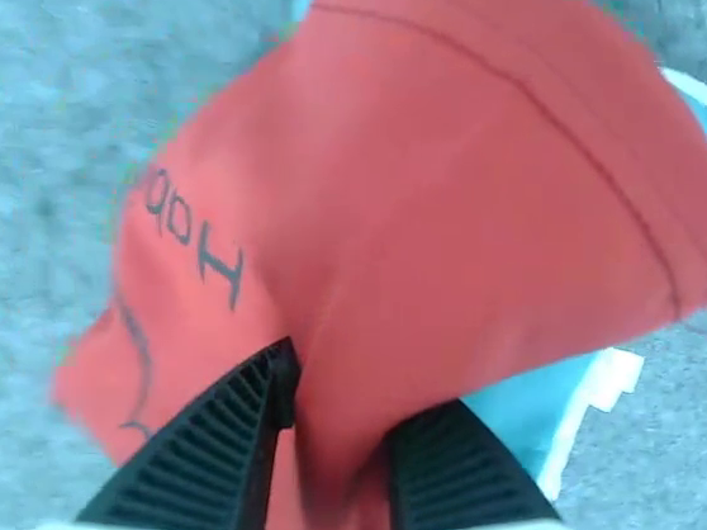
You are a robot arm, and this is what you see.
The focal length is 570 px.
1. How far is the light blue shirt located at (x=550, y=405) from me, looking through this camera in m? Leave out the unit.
0.19
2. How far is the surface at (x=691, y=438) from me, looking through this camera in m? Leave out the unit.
0.24
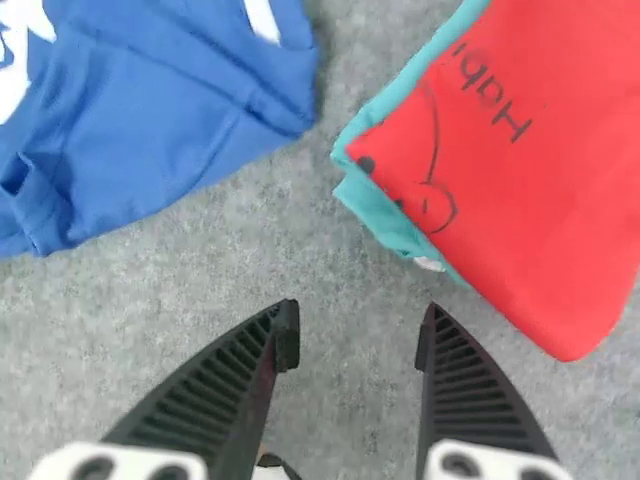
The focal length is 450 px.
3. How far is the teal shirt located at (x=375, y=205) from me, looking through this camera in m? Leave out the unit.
0.23
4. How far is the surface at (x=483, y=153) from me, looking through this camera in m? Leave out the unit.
0.22
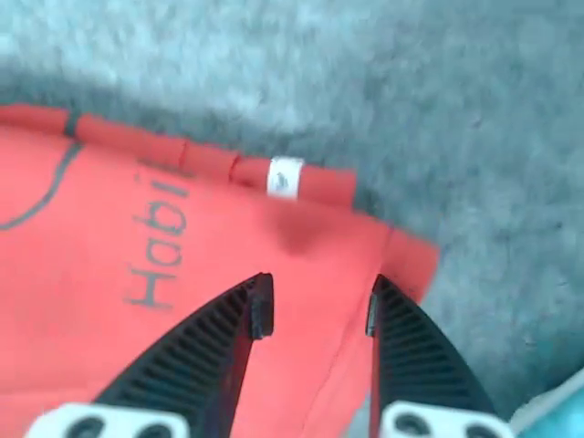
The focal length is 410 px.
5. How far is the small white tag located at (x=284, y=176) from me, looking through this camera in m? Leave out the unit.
0.13
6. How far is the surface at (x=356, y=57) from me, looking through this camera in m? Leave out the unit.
0.13
